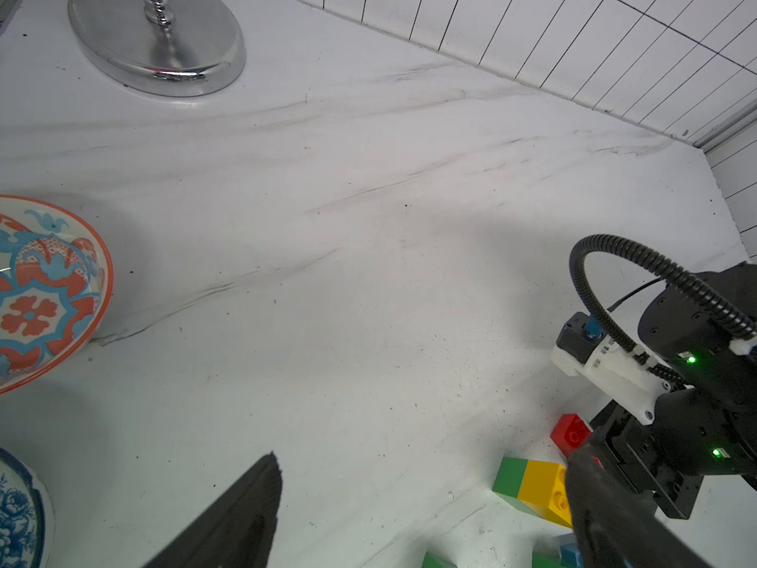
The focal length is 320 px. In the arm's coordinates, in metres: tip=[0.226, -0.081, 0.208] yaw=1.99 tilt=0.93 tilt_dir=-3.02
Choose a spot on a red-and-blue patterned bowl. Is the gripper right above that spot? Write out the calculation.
Red-and-blue patterned bowl: pixel (52, 310)
Spot straight below the gripper: (323, 444)
Error right in the image ≈ -0.195 m
Error up in the image ≈ 0.084 m
Image right, in the arm's axes = (cos(yaw), sin(yaw)) = (cos(1.99), sin(1.99)) = (-0.407, 0.913)
Image up, in the arm's axes = (-sin(yaw), cos(yaw)) = (-0.913, -0.407)
Move = error right × image right + error up × image up = -0.195 × (-0.407, 0.913) + 0.084 × (-0.913, -0.407) = (0.003, -0.212) m
Goal = tip + move = (0.226, -0.081) + (0.003, -0.212) = (0.229, -0.293) m
Length of the move = √(0.003² + (-0.212)²) = 0.212 m
Lined up (within 0.02 m)? 0.212 ≥ 0.02, so no
